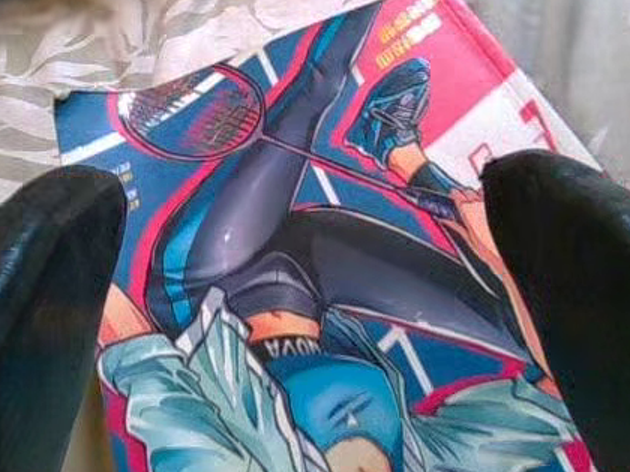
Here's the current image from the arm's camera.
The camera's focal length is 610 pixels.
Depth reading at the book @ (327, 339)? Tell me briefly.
15.8 centimeters or so.
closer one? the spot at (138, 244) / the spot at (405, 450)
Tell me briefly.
The spot at (405, 450) is closer.
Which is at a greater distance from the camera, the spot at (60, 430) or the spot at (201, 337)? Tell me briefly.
The spot at (201, 337) is the farther one.
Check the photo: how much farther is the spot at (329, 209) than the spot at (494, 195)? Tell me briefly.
About 7.2 centimeters further away.
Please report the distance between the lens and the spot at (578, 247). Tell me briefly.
Somewhere near 7.7 centimeters.
